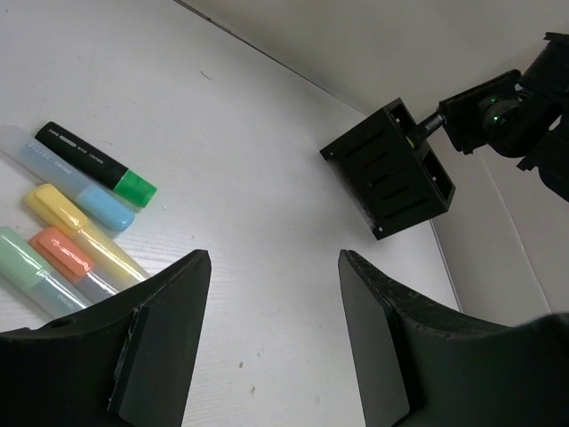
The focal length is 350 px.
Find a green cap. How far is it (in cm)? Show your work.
Position in the image: (135, 189)
Opposite edges: (128, 199), (141, 179)
Apparent span = √((141 − 128)² + (199 − 179)²) = 24 px
True span ≈ 2.3 cm
Distance = focal length × true span / apparent span = 350 × 2.3 / 24 = 33.5 cm
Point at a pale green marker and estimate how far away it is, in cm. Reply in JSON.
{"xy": [31, 267], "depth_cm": 24.3}
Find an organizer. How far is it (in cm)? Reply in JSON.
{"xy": [391, 173], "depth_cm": 55.0}
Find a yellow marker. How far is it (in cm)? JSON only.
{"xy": [82, 229], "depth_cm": 27.6}
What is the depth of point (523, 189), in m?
0.73
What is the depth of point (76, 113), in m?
0.33
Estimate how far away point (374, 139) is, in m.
0.54
